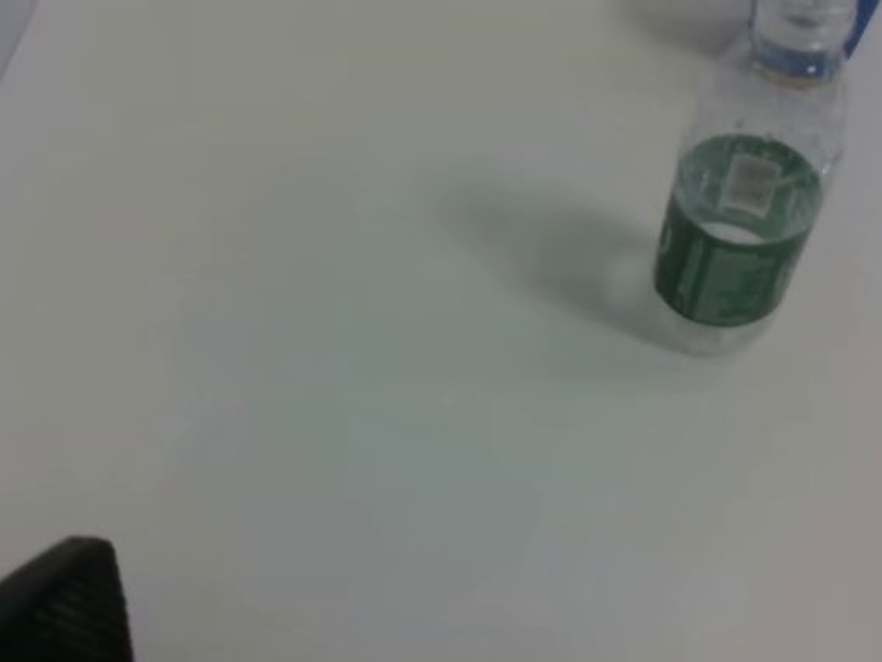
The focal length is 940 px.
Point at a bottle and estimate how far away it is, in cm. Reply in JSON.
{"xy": [762, 149], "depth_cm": 34.0}
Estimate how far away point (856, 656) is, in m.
0.340
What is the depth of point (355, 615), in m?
0.348
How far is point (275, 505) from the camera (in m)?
0.377
